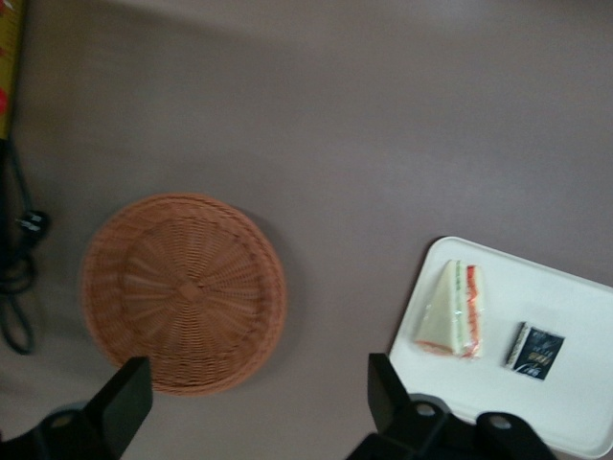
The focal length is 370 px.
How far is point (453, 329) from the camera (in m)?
0.56
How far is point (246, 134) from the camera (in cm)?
54.4
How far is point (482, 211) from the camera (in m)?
0.55
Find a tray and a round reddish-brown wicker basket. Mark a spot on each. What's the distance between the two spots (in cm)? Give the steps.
Tray: at (567, 406), depth ≈ 57.5 cm
Round reddish-brown wicker basket: at (184, 282), depth ≈ 56.2 cm
Offset across the image ≈ 62.2 cm
Depth offset = 57.5 − 56.2 = 1.3 cm
Distance = √(offset across the image² + depth offset²) = √(62.2² + 1.3²) = 62.2 cm
